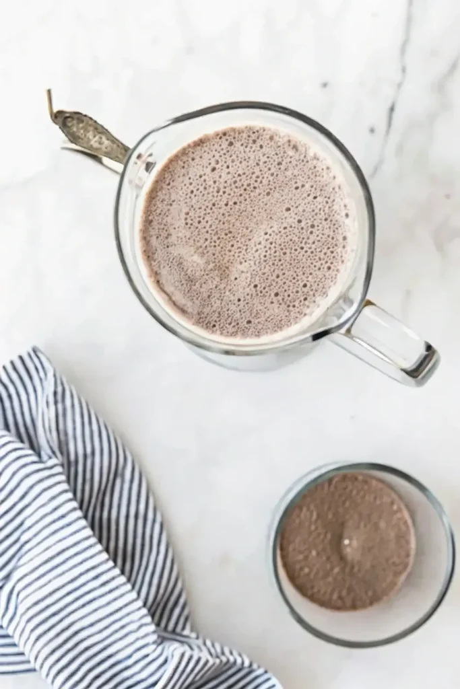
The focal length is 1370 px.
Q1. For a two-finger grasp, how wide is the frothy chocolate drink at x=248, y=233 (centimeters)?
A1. It's about 10.3 cm across.

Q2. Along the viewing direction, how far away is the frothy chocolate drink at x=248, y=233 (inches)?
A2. Estimated at 25.9 in.

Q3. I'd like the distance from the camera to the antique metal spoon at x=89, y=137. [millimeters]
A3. 673 mm from the camera.

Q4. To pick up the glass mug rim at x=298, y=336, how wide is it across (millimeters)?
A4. Somewhere near 122 mm.

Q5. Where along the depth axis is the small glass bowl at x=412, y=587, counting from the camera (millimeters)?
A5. It's about 733 mm away.

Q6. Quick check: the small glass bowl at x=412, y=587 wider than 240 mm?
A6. No.

